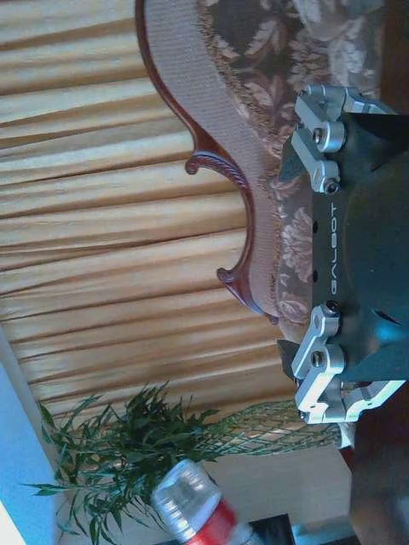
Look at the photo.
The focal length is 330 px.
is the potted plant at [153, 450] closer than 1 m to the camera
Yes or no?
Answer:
No.
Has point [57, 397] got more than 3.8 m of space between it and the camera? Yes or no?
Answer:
No.
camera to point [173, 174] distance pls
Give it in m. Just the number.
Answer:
2.00
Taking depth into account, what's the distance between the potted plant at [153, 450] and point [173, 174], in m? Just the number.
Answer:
1.60
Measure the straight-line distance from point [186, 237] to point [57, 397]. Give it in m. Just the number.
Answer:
1.59
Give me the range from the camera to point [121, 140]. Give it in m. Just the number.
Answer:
1.88
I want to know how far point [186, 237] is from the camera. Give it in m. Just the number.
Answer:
2.17
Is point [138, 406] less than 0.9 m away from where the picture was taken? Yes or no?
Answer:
No.
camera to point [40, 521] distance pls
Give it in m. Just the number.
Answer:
2.15
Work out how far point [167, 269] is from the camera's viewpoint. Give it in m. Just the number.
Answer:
2.26
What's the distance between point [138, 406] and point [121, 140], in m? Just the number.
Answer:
1.56
